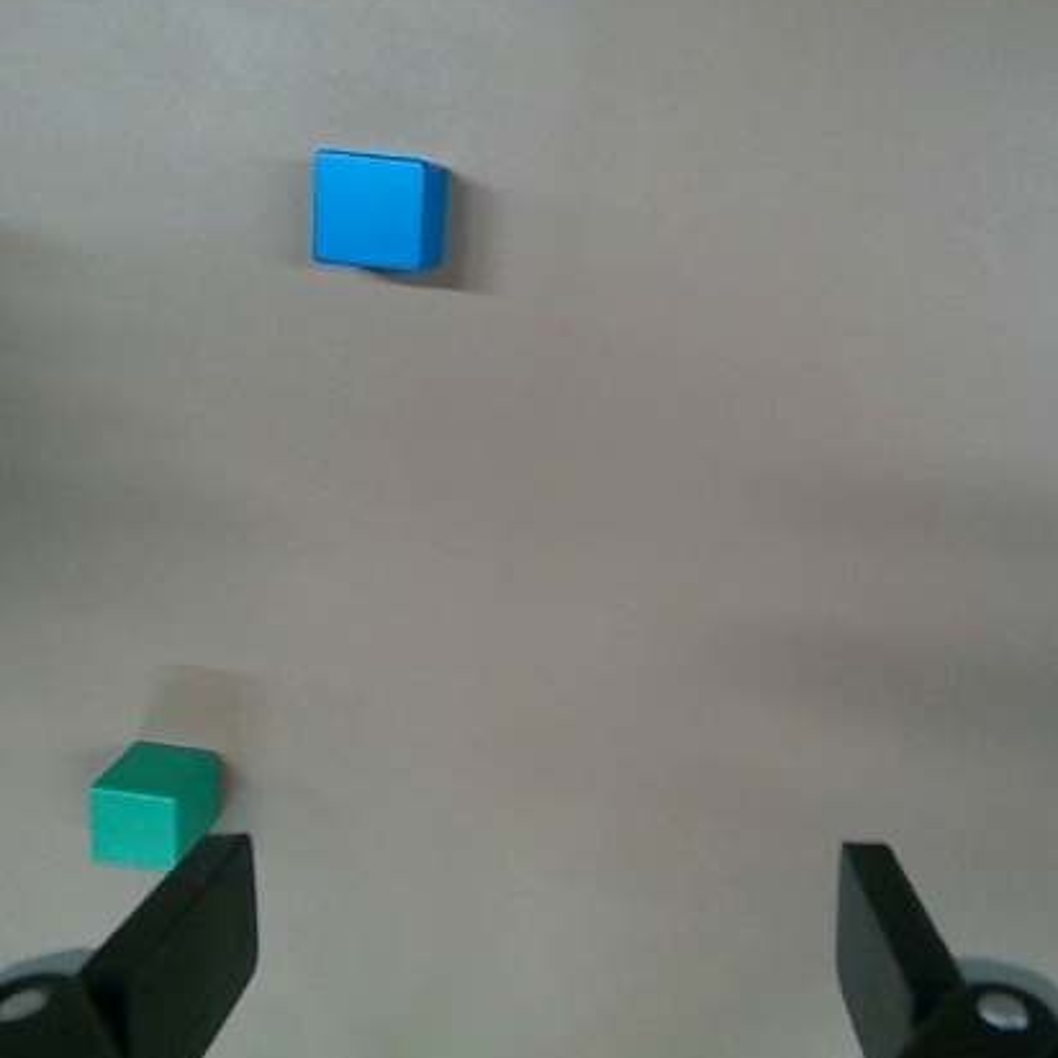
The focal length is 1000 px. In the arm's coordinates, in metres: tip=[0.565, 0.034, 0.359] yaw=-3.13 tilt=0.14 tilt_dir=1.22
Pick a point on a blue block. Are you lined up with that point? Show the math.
Blue block: at (378, 204)
Where the gripper would land: (629, 448)
Gap right in the image ≈ -0.109 m
Gap up in the image ≈ 0.120 m
Image right, in the arm's axes = (cos(yaw), sin(yaw)) = (cos(-3.13), sin(-3.13)) = (-1.000, -0.012)
Image up, in the arm's axes = (-sin(yaw), cos(yaw)) = (0.012, -1.000)
Move = gap right * image right + gap up * image up = -0.109 * (-1.000, -0.012) + 0.120 * (0.012, -1.000) = (0.110, -0.119) m
Target = tip + move = (0.565, 0.034) + (0.110, -0.119) = (0.675, -0.085) m
Distance to move = sqrt(0.110^2 + (-0.119)^2) = 0.162 m
Lined up (within 0.02 m)? 0.162 >= 0.02, so no
